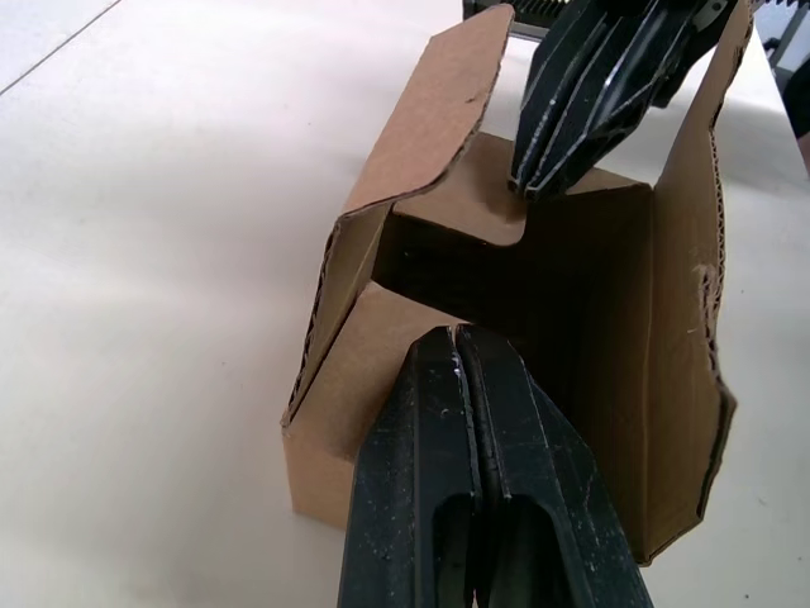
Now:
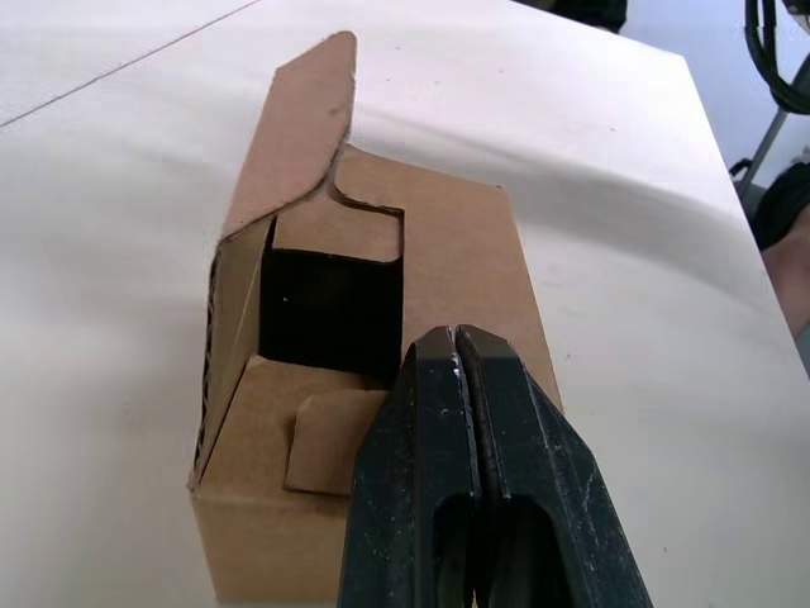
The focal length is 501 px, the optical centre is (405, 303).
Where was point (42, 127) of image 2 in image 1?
[62, 70]
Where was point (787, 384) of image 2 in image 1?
out of view
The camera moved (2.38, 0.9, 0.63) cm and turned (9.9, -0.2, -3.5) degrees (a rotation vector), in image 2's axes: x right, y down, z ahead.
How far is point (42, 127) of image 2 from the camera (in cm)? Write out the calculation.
In image 1: (62, 70)
Lens distortion: small
Corrected for the turn = (62, 70) rotated by (-9.9, 0.2, 3.5) degrees = (98, 150)
Disparity in x = 98 - 42 = 56 px
Pixels from centre = 98 - 405 = -307 px
Depth = (focal length * move right - pixels from centre * move ahead) / disparity = (501 * 2.38 - (-307) * 0.63) / 56 = (1192.38 - (-193.41)) / 56 = 1385.79 / 56 = 24.7 cm
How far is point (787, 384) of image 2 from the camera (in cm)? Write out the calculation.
In image 1: out of view, so can't triangulate
Depth ≈ 22.8 cm
